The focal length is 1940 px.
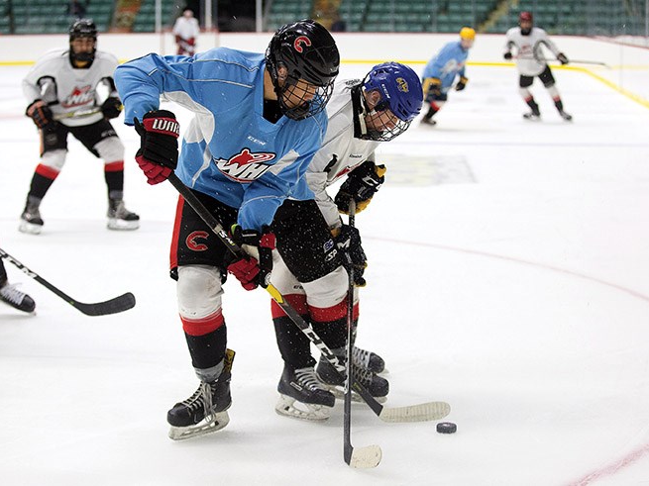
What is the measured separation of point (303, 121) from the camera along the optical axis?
4332mm

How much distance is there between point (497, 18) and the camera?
95.7 feet

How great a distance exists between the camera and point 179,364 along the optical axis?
5574 mm

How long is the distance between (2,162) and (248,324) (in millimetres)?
6723

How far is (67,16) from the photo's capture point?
95.6 feet

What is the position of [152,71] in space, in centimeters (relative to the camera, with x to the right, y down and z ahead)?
(-37, -36, 413)

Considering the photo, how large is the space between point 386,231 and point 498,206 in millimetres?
1131

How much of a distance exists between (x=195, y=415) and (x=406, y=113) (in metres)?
0.87

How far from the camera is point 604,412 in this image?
15.9 feet

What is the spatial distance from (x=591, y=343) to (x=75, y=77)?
385 cm

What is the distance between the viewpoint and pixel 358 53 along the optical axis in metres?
29.5

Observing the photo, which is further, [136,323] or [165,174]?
[136,323]

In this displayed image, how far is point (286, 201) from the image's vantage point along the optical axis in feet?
15.6

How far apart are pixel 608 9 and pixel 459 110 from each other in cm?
676

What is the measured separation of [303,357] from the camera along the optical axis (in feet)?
16.2

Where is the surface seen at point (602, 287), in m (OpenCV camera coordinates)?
(1.02, 0.16, 7.09)

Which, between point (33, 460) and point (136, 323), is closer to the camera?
point (33, 460)

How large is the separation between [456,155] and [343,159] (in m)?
8.63

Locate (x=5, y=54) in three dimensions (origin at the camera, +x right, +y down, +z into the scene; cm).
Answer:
(-459, -271, 2794)

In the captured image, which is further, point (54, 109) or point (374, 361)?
point (54, 109)

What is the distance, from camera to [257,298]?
6.89 m

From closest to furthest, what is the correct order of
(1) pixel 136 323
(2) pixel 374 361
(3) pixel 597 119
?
(2) pixel 374 361
(1) pixel 136 323
(3) pixel 597 119

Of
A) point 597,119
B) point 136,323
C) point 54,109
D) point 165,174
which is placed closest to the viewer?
point 165,174
